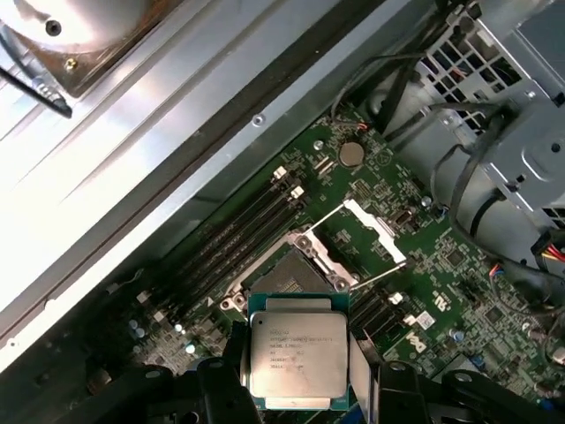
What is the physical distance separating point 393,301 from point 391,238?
6.6 cm

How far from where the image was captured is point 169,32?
1.035 ft

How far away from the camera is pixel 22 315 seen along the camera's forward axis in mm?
146

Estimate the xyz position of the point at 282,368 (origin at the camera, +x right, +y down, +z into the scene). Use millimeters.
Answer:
(1, 64, 149)

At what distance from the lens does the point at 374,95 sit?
1.013ft

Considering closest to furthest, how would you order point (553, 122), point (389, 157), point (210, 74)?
point (553, 122) → point (389, 157) → point (210, 74)

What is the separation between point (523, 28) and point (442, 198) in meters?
0.14

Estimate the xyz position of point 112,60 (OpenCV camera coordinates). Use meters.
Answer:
(-0.152, -0.143, 0.313)

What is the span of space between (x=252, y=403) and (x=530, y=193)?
0.21 m

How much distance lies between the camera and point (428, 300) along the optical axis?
29.7 centimetres

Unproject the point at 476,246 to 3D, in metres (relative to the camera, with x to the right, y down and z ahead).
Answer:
(0.161, 0.022, 0.285)

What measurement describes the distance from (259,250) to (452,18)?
21.9cm

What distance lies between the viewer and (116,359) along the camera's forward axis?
11.74 inches

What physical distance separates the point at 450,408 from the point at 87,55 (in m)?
0.36

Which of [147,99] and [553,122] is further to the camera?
[147,99]

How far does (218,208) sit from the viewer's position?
0.30m

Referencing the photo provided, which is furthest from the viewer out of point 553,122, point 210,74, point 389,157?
point 210,74

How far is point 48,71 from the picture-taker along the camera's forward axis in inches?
12.04

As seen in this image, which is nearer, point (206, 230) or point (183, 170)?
point (183, 170)

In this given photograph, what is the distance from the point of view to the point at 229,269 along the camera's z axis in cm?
29.4

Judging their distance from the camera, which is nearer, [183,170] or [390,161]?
[183,170]

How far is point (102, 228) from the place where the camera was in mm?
144

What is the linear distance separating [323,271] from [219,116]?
182mm
